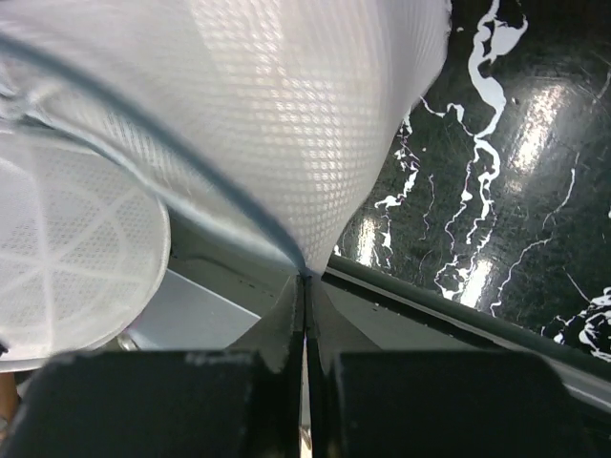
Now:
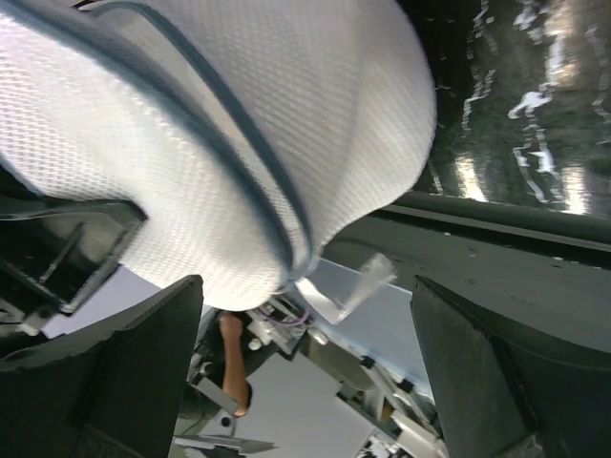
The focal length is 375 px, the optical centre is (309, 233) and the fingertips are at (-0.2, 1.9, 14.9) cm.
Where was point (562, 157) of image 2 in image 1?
[398, 241]
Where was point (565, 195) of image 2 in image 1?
[393, 264]
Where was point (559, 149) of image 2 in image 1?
[397, 235]
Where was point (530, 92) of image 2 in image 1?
[390, 195]
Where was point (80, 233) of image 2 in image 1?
out of view
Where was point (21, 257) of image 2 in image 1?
out of view
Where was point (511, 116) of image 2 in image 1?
[375, 206]
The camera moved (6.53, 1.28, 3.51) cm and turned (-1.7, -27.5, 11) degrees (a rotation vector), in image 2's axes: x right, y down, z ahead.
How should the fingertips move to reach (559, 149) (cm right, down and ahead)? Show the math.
In image 1: (397, 235)
Lens distortion: small
Corrected for the turn = (397, 235) rotated by (1.7, 27.5, -11) degrees = (627, 180)
Shift in x = 627 - 559 = 68 px
Pixels from centre = 627 - 309 = 318 px
Depth = (focal length * move right - pixels from centre * move ahead) / shift = (375 * 6.53 - 318 * 3.51) / 68 = (2448.75 - 1116.18) / 68 = 1332.57 / 68 = 19.6 cm
Right of the camera ~ 13.3 cm
Down from the camera ~ -4.4 cm
Offset = (right, down, depth) - fingertips = (13.3, -4.4, 19.6) - (-0.2, 1.9, 14.9) = (13.5, -6.3, 4.7) cm
Between the fingers? no
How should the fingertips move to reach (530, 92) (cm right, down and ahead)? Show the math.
In image 1: (390, 195)
Lens distortion: small
Corrected for the turn = (390, 195) rotated by (1.7, 27.5, -11) degrees = (606, 133)
Shift in x = 606 - 530 = 76 px
Pixels from centre = 606 - 309 = 297 px
Depth = (focal length * move right - pixels from centre * move ahead) / shift = (375 * 6.53 - 297 * 3.51) / 76 = (2448.75 - 1042.47) / 76 = 1406.28 / 76 = 18.5 cm
Right of the camera ~ 11.0 cm
Down from the camera ~ -7.1 cm
Offset = (right, down, depth) - fingertips = (11.0, -7.1, 18.5) - (-0.2, 1.9, 14.9) = (11.2, -9.0, 3.6) cm
Between the fingers? no
